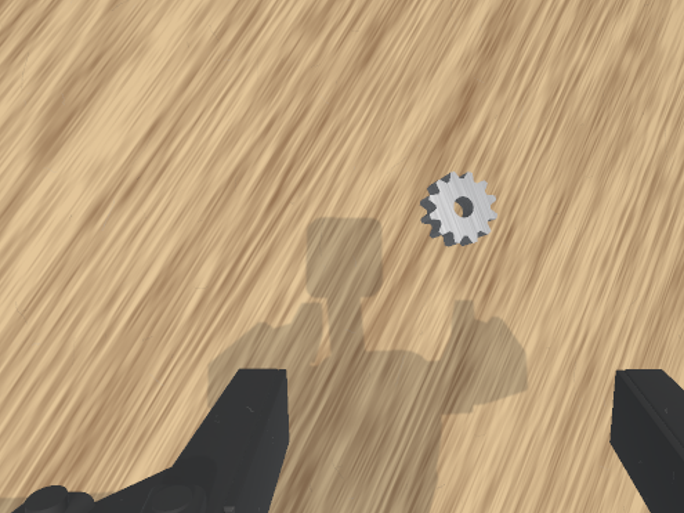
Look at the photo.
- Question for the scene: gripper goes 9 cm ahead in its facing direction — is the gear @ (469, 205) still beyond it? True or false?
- True.
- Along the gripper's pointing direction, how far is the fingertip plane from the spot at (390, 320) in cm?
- 17.2 cm.
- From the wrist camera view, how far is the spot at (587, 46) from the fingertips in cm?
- 29.2 cm.
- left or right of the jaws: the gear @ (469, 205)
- Right.
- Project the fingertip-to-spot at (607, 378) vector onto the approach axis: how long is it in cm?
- 19.0 cm.
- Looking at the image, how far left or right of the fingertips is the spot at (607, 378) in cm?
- Right 10.1 cm.
